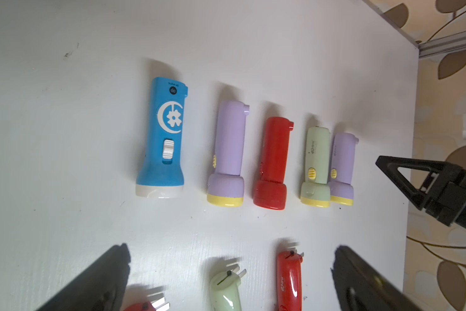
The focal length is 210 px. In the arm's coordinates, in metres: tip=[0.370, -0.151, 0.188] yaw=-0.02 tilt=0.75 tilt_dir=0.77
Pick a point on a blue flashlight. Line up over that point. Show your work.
Blue flashlight: at (159, 183)
Spot straight below the gripper: (159, 198)
Offset right in the image ≈ 0.000 m
Offset up in the image ≈ 0.015 m
Image right, in the arm's axes = (cos(yaw), sin(yaw)) = (cos(-0.02), sin(-0.02)) = (1.000, -0.020)
Image up, in the arm's axes = (-sin(yaw), cos(yaw)) = (0.020, 1.000)
Move = offset right * image right + offset up * image up = 0.000 * (1.000, -0.020) + 0.015 * (0.020, 1.000) = (0.000, 0.015) m
Target = tip + move = (0.370, -0.151) + (0.000, 0.015) = (0.370, -0.136) m
Distance to move = sqrt(0.000^2 + 0.015^2) = 0.015 m
Lined up to begin with (within 0.02 m)? 0.015 < 0.02, so yes
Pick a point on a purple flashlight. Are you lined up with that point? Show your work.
Purple flashlight: at (226, 183)
Spot straight below the gripper: (159, 198)
Offset right in the image ≈ 0.078 m
Offset up in the image ≈ 0.007 m
Image right, in the arm's axes = (cos(yaw), sin(yaw)) = (cos(-0.02), sin(-0.02)) = (1.000, -0.020)
Image up, in the arm's axes = (-sin(yaw), cos(yaw)) = (0.020, 1.000)
Move = offset right * image right + offset up * image up = 0.078 * (1.000, -0.020) + 0.007 * (0.020, 1.000) = (0.078, 0.005) m
Target = tip + move = (0.370, -0.151) + (0.078, 0.005) = (0.448, -0.146) m
Distance to move = sqrt(0.078^2 + 0.005^2) = 0.078 m
Lined up (within 0.02 m)? 0.078 >= 0.02, so no
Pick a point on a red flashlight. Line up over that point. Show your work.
Red flashlight: at (268, 195)
Spot straight below the gripper: (159, 198)
Offset right in the image ≈ 0.145 m
Offset up in the image ≈ -0.015 m
Image right, in the arm's axes = (cos(yaw), sin(yaw)) = (cos(-0.02), sin(-0.02)) = (1.000, -0.020)
Image up, in the arm's axes = (-sin(yaw), cos(yaw)) = (0.020, 1.000)
Move = offset right * image right + offset up * image up = 0.145 * (1.000, -0.020) + (-0.015) * (0.020, 1.000) = (0.145, -0.018) m
Target = tip + move = (0.370, -0.151) + (0.145, -0.018) = (0.515, -0.169) m
Distance to move = sqrt(0.145^2 + (-0.018)^2) = 0.146 m
Lined up to begin with (within 0.02 m)? 0.146 >= 0.02, so no
